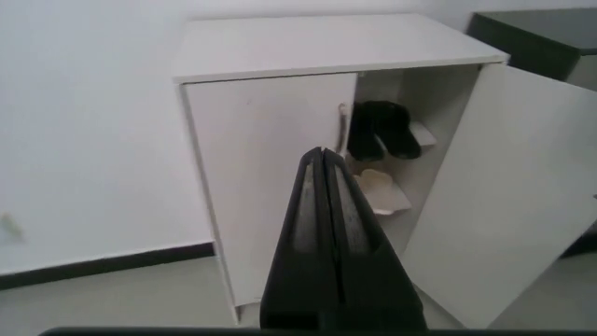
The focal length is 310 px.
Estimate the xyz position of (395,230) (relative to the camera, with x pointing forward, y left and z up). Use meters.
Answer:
(0.807, -0.257, -0.154)

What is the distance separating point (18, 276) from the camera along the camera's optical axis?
0.824 meters

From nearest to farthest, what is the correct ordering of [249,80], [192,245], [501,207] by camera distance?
[249,80] → [501,207] → [192,245]

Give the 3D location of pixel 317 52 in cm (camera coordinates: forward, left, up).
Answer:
(41.1, -2.7, 16.0)

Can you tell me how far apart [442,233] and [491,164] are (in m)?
0.193

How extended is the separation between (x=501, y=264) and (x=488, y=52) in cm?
36.8

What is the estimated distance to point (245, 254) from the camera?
0.579m

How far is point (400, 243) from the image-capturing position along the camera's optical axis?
785 mm

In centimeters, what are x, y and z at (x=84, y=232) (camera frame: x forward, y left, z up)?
(78.1, 54.7, -15.7)

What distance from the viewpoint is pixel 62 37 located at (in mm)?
508

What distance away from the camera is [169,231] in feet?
2.767

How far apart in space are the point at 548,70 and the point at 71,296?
1199 millimetres

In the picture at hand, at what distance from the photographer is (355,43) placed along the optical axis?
44.5 centimetres

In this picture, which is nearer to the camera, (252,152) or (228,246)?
(252,152)

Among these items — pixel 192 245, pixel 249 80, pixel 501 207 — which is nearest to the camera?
pixel 249 80

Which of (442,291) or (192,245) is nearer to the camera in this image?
(442,291)

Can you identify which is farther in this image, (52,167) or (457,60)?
(52,167)

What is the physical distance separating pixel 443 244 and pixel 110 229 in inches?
31.76

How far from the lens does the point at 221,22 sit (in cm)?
51.8

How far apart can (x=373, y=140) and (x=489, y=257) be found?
0.992 feet

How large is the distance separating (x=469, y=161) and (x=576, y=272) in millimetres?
831

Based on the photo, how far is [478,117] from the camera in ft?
1.583

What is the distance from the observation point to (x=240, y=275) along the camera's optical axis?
2.040 feet
